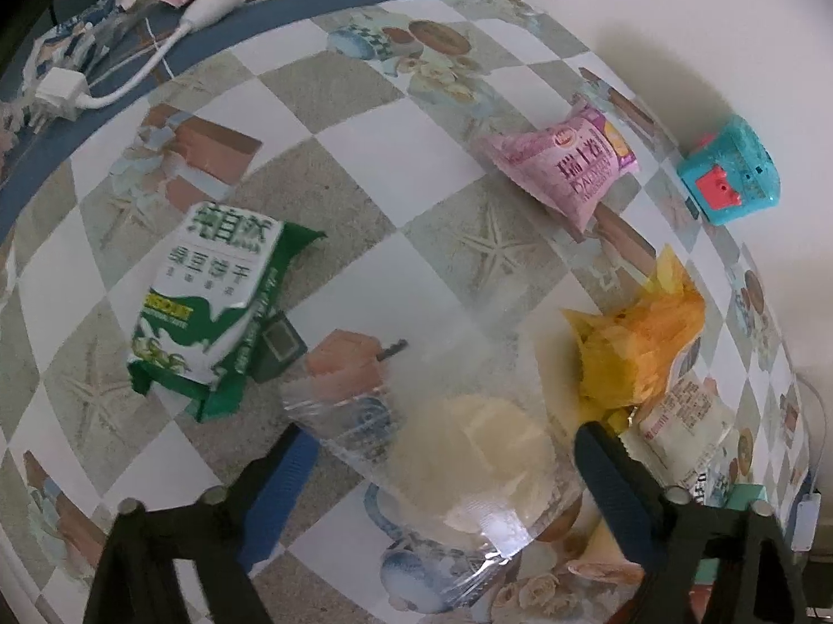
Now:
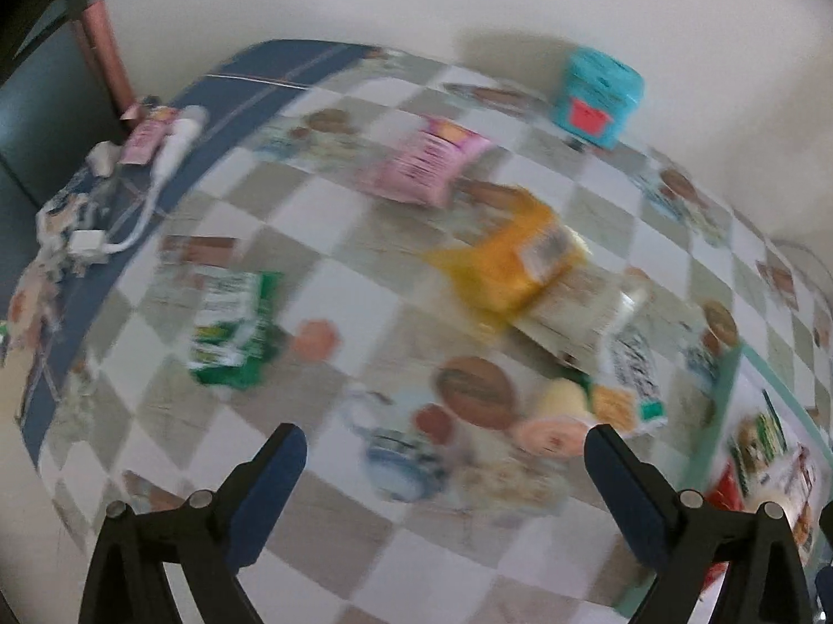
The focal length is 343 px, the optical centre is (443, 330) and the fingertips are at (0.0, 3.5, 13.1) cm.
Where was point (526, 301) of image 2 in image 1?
[641, 408]
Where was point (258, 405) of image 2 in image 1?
[226, 446]
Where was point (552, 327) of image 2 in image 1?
[655, 448]
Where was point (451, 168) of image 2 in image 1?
[607, 183]
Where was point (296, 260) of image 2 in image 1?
[348, 217]
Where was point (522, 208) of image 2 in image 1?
[689, 296]
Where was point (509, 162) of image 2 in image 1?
[634, 199]
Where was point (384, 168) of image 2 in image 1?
[530, 141]
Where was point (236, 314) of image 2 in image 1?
[222, 290]
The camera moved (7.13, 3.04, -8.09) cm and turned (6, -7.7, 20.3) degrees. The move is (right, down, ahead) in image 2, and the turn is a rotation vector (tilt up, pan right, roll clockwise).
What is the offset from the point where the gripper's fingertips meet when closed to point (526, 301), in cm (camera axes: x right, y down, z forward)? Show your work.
Match in image 1: (641, 408)
Lens distortion: too large to triangulate
Estimated depth ≈ 20.8 cm
Right of the camera ≈ 5.2 cm
Down from the camera ≈ -1.8 cm
Offset = (right, down, depth) - fingertips = (5.2, -1.8, 20.8) - (0.0, 3.5, 13.1) = (5.2, -5.3, 7.7) cm
Between the fingers? no
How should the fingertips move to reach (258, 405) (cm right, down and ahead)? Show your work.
Match in image 1: (226, 446)
Lens distortion: too large to triangulate
Estimated depth ≈ 18.9 cm
Right of the camera ≈ -11.6 cm
Down from the camera ≈ 4.6 cm
Offset = (right, down, depth) - fingertips = (-11.6, 4.6, 18.9) - (0.0, 3.5, 13.1) = (-11.6, 1.1, 5.8) cm
Between the fingers? no
